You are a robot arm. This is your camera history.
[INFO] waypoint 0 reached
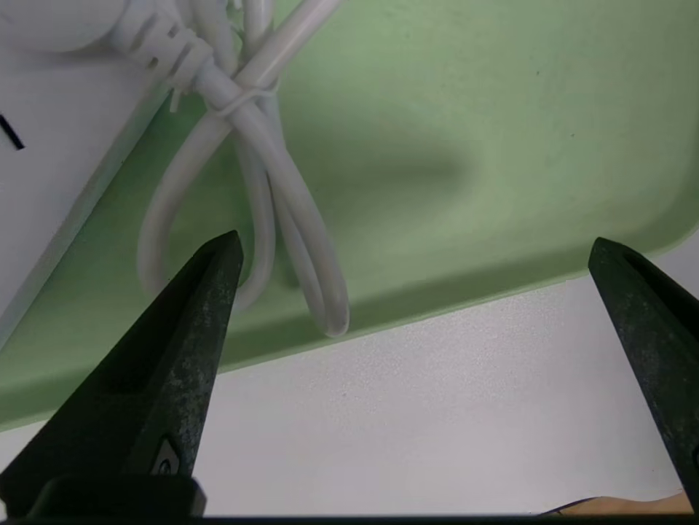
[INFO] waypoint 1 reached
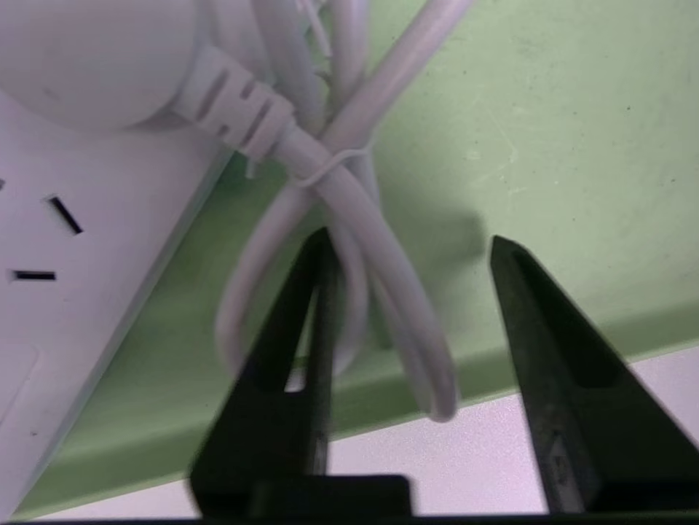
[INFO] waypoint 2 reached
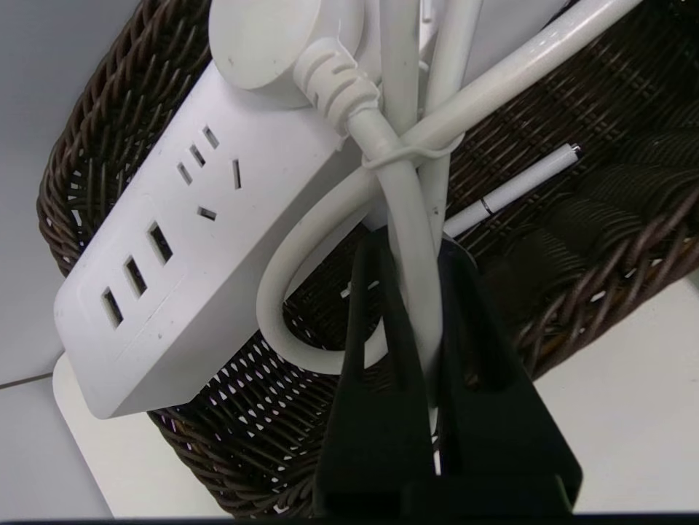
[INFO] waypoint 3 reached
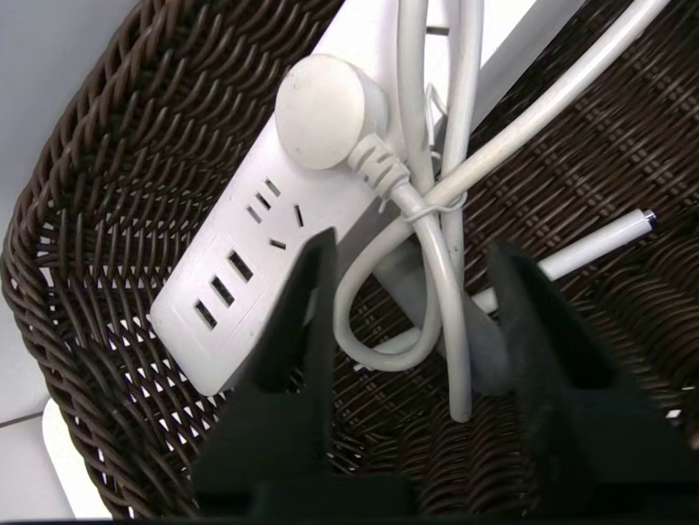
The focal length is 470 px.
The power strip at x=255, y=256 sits 7 inches from the camera.
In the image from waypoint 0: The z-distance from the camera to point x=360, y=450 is 8 inches.
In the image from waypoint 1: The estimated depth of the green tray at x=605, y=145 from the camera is 5 inches.
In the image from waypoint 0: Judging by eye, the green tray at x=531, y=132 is 6 inches from the camera.
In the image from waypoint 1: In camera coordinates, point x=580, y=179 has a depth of 5 inches.
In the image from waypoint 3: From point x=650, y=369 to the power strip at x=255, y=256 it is 5 inches.
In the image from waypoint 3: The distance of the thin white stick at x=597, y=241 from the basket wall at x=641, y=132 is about 2 inches.
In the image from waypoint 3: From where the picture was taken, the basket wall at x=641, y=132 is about 7 inches away.
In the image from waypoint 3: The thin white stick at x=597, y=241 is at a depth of 7 inches.
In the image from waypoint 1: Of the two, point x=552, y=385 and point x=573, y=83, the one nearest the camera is point x=552, y=385.
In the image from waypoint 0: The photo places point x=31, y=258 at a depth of 4 inches.
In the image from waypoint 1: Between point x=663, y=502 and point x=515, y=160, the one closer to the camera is point x=663, y=502.
